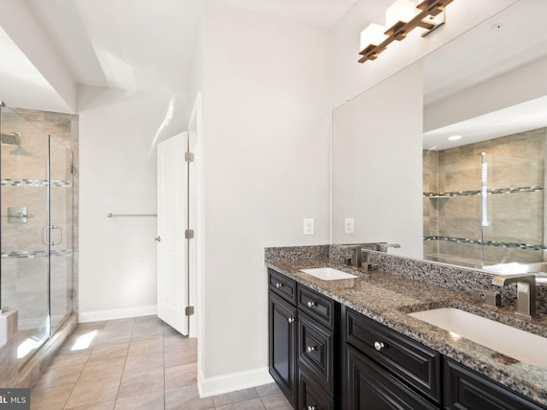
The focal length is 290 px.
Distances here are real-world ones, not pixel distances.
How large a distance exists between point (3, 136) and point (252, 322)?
8.03 ft

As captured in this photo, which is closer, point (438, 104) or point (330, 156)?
point (438, 104)

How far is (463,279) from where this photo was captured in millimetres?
1352

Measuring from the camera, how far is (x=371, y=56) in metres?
1.86

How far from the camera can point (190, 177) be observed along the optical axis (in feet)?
9.69

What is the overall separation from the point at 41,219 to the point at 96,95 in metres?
1.58

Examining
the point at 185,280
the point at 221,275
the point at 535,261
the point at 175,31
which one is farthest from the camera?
the point at 185,280

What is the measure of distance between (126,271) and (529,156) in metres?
3.81

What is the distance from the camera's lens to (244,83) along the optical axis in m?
2.14

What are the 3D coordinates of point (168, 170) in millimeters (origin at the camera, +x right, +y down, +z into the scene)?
(-1175, -390, 3246)

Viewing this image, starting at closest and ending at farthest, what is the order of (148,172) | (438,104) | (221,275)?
(438,104)
(221,275)
(148,172)

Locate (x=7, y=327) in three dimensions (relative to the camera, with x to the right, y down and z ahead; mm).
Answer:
(-1671, 766, 1816)

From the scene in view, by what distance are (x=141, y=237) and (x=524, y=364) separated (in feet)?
12.1

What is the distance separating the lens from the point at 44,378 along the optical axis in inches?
87.2

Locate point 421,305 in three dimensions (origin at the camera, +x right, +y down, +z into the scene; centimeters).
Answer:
(59, 40, 118)

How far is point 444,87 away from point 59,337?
3644 mm

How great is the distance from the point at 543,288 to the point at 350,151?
4.63 feet

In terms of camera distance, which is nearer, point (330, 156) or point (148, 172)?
point (330, 156)

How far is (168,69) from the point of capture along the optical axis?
3114 mm

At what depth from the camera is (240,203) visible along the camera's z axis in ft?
6.92

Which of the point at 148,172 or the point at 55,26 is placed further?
the point at 148,172

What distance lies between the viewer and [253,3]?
2.07 metres

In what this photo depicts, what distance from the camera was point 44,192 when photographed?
2887 millimetres
